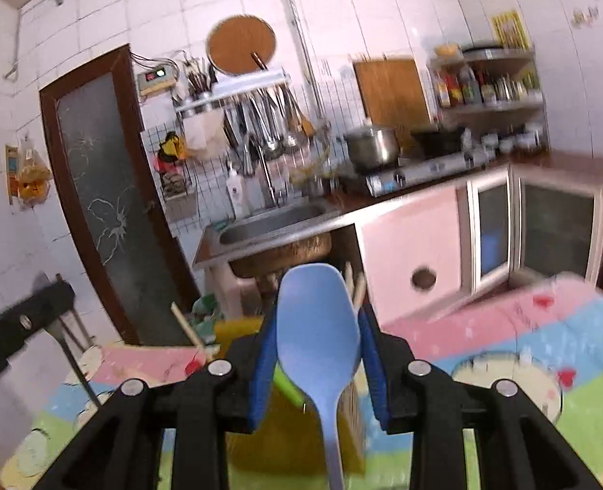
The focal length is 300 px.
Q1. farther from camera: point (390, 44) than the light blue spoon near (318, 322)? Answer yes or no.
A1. yes

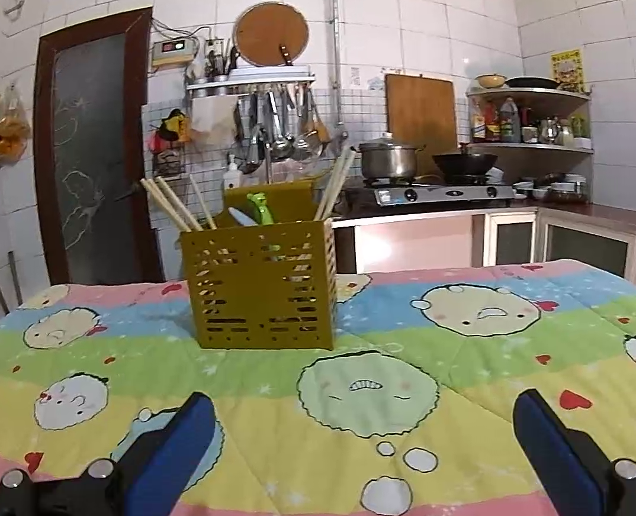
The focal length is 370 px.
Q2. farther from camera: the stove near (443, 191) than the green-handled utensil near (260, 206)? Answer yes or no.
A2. yes

